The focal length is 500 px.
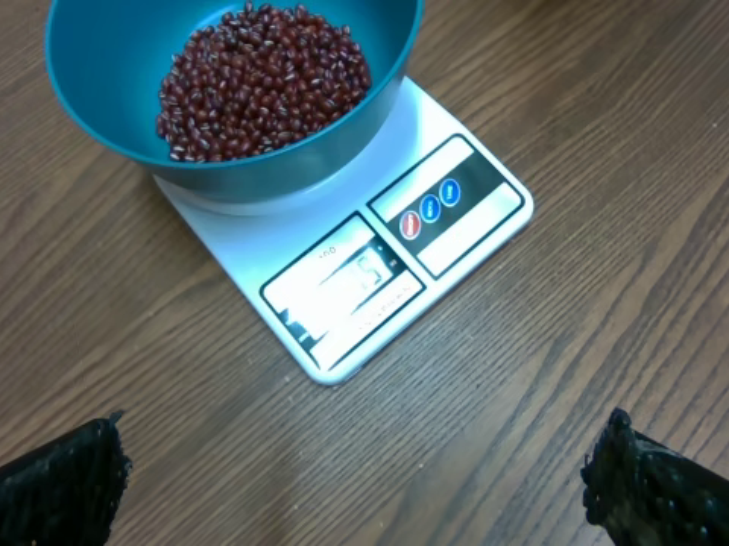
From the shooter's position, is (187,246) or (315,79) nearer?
(315,79)

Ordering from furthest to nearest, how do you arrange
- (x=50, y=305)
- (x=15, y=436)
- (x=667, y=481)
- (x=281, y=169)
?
(x=50, y=305), (x=15, y=436), (x=281, y=169), (x=667, y=481)

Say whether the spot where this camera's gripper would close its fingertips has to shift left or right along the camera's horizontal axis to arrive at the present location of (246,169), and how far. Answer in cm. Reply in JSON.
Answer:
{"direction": "left", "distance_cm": 4.4}

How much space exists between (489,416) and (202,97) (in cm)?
22.2

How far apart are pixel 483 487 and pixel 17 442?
241 mm

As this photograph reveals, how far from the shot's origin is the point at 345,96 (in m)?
0.258

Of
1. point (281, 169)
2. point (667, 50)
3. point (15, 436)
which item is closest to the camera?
point (281, 169)

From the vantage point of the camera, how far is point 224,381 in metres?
0.259

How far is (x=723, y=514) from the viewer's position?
0.064m

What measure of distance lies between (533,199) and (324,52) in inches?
5.59

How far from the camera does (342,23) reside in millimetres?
278

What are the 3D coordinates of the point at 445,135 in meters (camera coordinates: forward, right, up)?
(0.275, 0.045, 0.077)

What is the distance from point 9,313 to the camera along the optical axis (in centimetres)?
28.3

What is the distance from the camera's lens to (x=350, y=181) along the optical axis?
26.8cm

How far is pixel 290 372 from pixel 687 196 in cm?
24.0

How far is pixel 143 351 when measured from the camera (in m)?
0.269

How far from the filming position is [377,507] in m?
0.233

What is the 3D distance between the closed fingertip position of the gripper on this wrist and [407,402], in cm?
15.8

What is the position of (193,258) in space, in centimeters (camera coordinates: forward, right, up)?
(28.5, -9.9, 0.8)

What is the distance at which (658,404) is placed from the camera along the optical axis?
238mm

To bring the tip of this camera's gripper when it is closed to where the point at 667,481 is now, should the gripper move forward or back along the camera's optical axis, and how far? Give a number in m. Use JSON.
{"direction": "back", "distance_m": 0.020}

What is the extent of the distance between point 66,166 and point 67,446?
29.2cm

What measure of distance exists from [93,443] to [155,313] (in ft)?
0.661

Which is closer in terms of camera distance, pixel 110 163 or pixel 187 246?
pixel 187 246

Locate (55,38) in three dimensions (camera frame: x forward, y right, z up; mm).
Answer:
(216, -136, 103)

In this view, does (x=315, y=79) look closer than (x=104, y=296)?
Yes

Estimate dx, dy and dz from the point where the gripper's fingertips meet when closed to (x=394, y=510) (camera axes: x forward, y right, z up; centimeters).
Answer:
(13.7, 1.5, -7.8)
